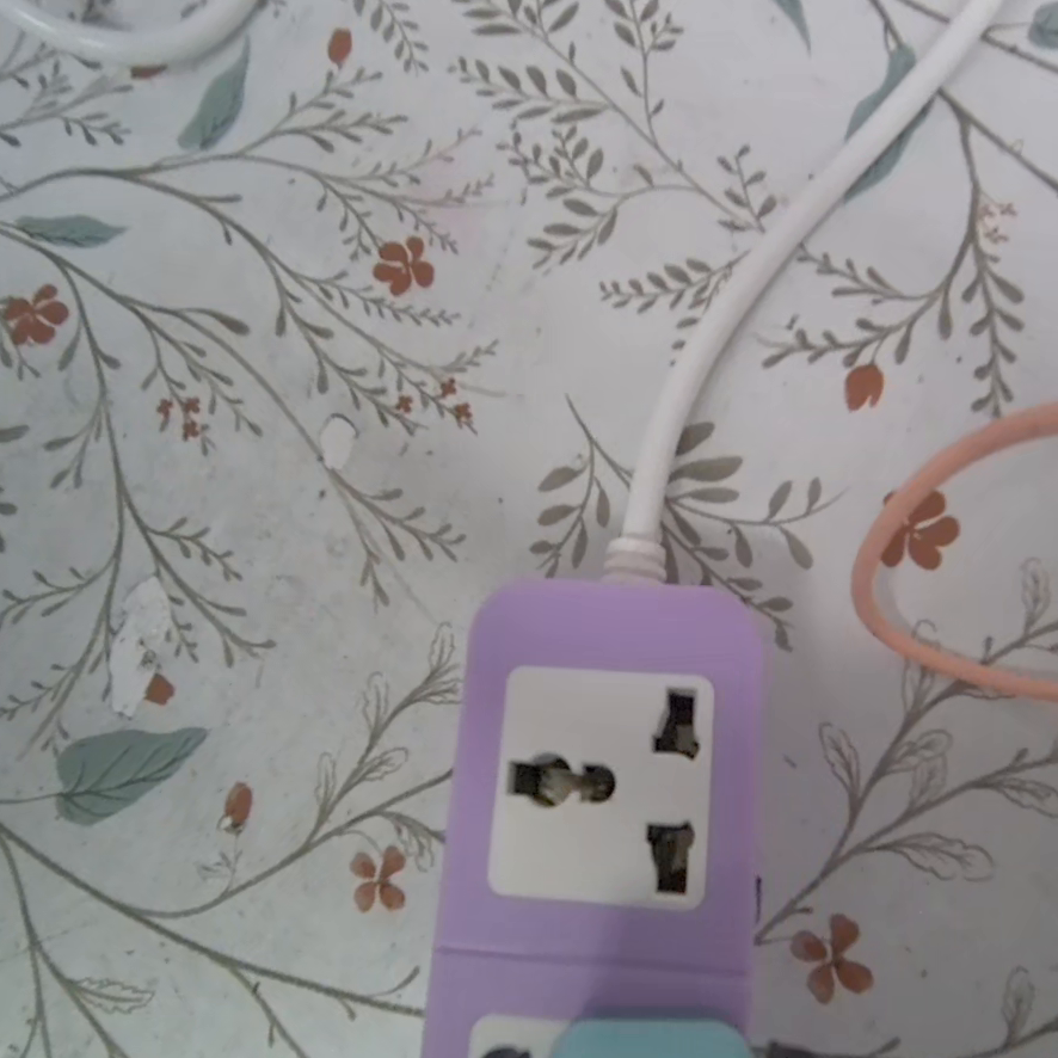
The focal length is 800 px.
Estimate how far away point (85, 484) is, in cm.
18.1
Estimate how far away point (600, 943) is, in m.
0.116
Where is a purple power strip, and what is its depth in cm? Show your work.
Position in the image: (534, 963)
Endpoints: (442, 877), (755, 911)
Apparent size = sqrt((755 - 442)^2 + (911 - 877)^2) = 315 px
Real size ≈ 4.6 cm
Distance from the camera = focal length * real size / apparent size = 800 * 4.6 / 315 = 11.7 cm
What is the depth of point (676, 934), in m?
0.115
